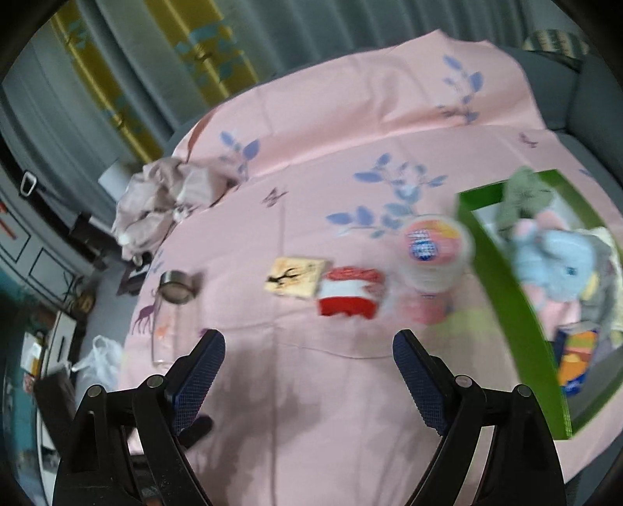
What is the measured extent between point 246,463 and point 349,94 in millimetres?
687

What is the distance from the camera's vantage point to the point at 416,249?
0.168 metres

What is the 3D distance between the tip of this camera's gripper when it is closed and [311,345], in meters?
0.150

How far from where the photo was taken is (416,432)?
0.171 meters

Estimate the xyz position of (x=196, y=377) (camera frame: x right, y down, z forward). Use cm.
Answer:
(-4.3, 4.2, 7.6)

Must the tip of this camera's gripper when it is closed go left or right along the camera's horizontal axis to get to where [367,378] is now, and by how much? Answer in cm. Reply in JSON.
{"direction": "right", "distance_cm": 5.9}

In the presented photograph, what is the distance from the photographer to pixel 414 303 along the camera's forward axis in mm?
249

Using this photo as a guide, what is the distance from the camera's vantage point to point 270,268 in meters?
0.363

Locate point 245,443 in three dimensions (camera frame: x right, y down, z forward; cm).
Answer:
(-7.6, 20.9, 22.0)

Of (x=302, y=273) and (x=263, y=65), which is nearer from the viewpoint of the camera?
(x=302, y=273)

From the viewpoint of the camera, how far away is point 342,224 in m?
0.361

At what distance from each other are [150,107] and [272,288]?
1.033 meters

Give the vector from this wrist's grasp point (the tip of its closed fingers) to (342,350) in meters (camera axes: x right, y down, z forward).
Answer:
(0.036, 0.056, 0.122)

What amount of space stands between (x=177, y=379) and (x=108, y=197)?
1.617 meters

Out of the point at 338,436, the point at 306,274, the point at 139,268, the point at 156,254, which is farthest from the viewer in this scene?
the point at 139,268

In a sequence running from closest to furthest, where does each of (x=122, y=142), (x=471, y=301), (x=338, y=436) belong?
(x=338, y=436), (x=471, y=301), (x=122, y=142)

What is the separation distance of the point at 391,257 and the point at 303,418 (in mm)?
220

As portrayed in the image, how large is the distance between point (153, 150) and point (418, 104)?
112.9 centimetres

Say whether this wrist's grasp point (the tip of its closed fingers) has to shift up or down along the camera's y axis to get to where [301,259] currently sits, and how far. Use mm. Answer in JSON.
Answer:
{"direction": "up", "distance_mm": 45}

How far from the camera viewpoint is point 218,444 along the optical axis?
8.89 inches

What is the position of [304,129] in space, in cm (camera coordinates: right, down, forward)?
(-1.1, -32.3, 50.0)

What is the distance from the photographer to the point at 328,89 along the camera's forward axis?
0.444 meters

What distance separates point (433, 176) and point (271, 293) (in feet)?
1.055

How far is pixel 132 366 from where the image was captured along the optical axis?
35.0cm

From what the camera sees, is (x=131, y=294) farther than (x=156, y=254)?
Yes

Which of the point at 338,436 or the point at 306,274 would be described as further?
the point at 306,274

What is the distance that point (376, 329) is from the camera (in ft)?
0.824
